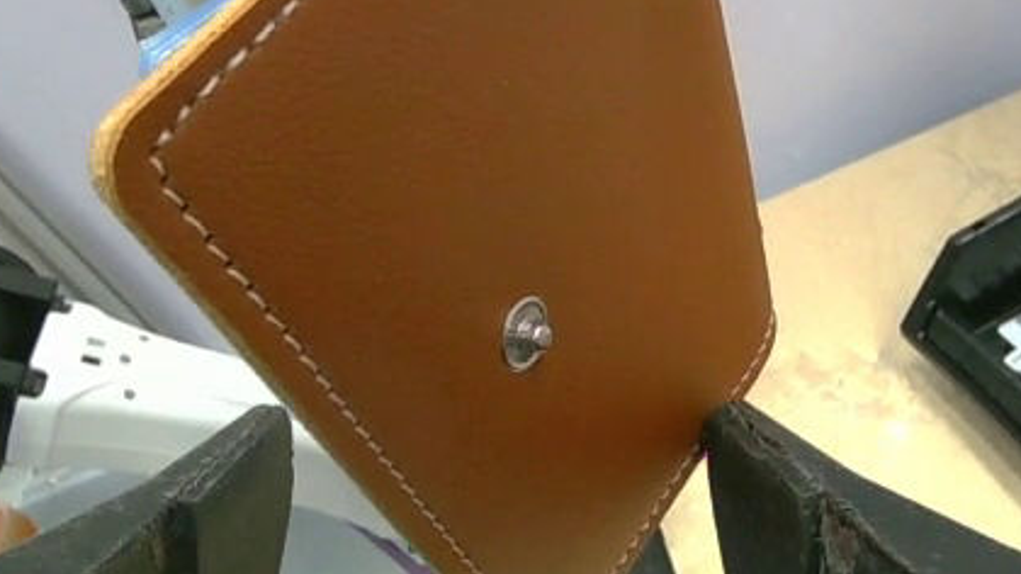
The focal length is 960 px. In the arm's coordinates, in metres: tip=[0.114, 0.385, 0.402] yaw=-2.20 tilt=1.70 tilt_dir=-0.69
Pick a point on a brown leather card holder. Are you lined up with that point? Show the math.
Brown leather card holder: at (443, 169)
Spot straight below the gripper: below the image
Error right in the image ≈ 0.019 m
Error up in the image ≈ -0.018 m (measured in the arm's xy plane; from this camera angle, the point appears above the landing spot)
Image right, in the arm's axes = (cos(yaw), sin(yaw)) = (cos(-2.20), sin(-2.20)) = (-0.589, -0.808)
Image up, in the arm's axes = (-sin(yaw), cos(yaw)) = (0.808, -0.589)
Move = error right × image right + error up × image up = 0.019 × (-0.589, -0.808) + (-0.018) × (0.808, -0.589) = (-0.026, -0.005) m
Target = tip + move = (0.114, 0.385) + (-0.026, -0.005) = (0.088, 0.380) m
Length of the move = √((-0.026)² + (-0.005)²) = 0.026 m
Lined up (within 0.02 m)? 0.026 ≥ 0.02, so no
